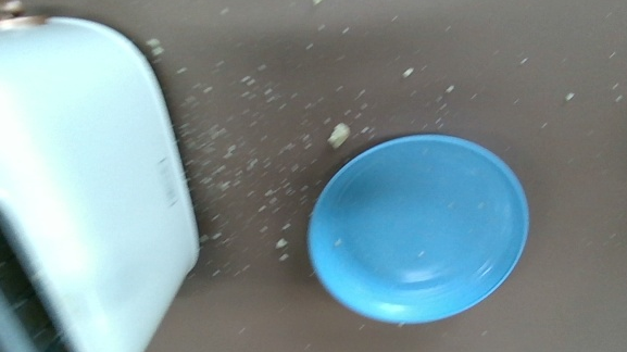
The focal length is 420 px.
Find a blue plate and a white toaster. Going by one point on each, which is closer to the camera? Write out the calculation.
Blue plate: at (418, 226), depth ≈ 39.8 cm
White toaster: at (100, 236), depth ≈ 23.7 cm
Comparison: 23.7 < 39.8
Closer to the camera: white toaster
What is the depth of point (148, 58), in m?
0.321
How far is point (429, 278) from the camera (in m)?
0.429
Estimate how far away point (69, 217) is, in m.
0.217
